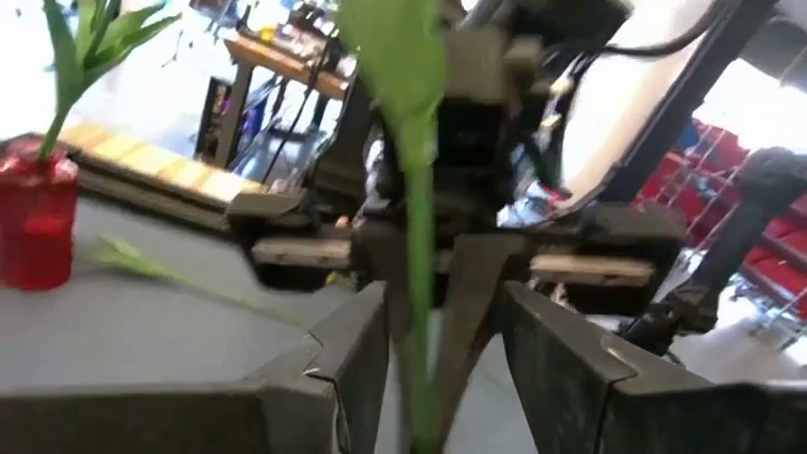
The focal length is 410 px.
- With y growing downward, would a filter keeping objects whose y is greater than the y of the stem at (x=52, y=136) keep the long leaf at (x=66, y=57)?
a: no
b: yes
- a: no
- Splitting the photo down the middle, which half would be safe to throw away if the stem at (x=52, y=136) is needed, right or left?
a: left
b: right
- b: right
